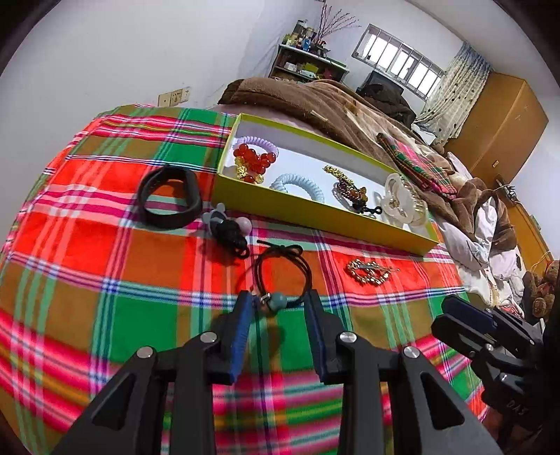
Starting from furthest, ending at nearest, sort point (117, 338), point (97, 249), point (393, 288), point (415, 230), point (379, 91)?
1. point (379, 91)
2. point (415, 230)
3. point (393, 288)
4. point (97, 249)
5. point (117, 338)

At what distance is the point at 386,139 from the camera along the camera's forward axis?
63.6cm

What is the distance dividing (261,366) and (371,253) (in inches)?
6.20

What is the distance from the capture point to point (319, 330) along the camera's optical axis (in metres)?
0.084

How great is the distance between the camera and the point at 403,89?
165.4cm

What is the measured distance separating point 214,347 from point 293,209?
131 mm

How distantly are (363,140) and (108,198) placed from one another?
2.066 ft

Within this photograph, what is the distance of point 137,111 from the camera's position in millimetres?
236

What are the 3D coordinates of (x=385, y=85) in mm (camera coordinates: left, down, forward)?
(-1150, -1642, 1604)

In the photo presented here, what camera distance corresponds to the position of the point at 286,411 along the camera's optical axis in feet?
0.331

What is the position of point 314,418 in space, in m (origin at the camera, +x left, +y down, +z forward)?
(-0.024, 0.113, 0.101)

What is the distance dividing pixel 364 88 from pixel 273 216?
243.0 centimetres

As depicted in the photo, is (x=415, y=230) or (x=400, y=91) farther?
(x=400, y=91)

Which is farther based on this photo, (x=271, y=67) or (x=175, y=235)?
(x=271, y=67)

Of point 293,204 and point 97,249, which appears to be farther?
point 293,204

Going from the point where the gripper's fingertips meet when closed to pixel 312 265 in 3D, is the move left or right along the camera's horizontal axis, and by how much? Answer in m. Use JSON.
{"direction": "right", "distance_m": 0.030}

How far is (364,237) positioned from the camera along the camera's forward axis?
8.27 inches

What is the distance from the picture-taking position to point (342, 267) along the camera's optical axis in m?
0.184

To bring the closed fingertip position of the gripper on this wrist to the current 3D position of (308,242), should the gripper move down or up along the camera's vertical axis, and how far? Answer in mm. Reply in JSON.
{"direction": "up", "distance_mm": 34}

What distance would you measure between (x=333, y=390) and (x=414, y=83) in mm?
2909

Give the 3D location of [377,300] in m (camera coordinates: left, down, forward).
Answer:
(-0.092, 0.054, 0.175)

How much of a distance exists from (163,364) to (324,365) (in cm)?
6.1

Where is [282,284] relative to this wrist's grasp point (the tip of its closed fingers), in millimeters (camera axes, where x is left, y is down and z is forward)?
(-5, -3, 25)

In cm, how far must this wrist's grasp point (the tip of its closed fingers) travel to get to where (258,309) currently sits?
1.8

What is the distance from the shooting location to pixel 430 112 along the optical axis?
166.5cm

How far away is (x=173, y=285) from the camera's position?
0.128m

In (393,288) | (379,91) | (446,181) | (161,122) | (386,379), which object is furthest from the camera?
(379,91)
